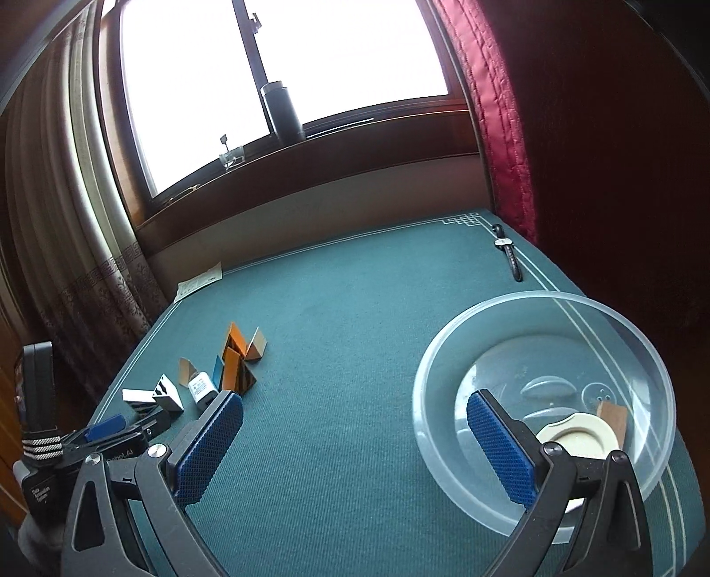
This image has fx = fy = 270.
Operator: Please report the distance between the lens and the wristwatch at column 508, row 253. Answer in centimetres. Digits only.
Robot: 33.6
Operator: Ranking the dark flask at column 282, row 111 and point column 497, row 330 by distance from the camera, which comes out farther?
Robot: dark flask at column 282, row 111
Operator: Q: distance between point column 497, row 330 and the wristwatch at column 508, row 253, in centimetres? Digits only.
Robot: 15.8
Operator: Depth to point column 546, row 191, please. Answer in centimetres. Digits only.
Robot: 31.8
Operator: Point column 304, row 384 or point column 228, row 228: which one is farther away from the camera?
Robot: point column 228, row 228
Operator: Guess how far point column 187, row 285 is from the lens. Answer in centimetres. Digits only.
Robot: 62.7
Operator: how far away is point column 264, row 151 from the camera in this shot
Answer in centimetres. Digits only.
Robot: 59.4
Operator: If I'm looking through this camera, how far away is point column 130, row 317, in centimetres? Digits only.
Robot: 65.7
